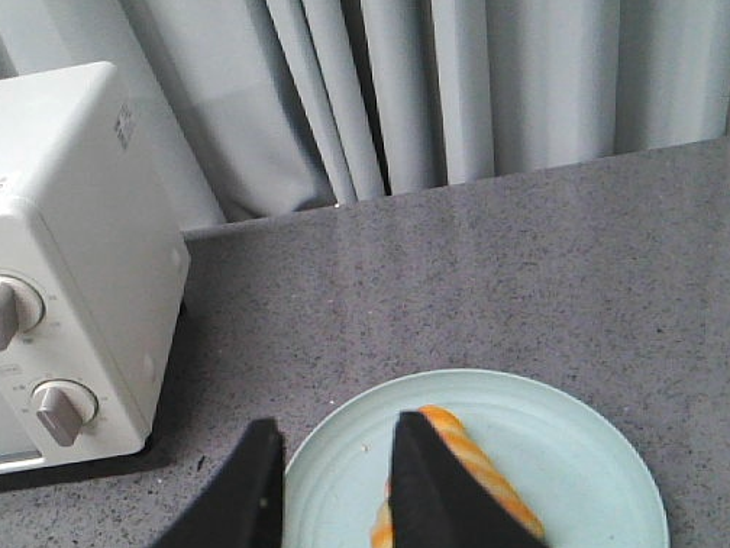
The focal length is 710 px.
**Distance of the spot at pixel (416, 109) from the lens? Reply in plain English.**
It's 65.8cm away.

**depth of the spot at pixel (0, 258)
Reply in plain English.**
The camera is 34.4cm from the spot at pixel (0, 258).

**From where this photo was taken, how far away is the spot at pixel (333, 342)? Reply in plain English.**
I'd estimate 52.9cm.

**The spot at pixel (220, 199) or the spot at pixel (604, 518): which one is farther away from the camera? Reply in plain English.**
That's the spot at pixel (220, 199).

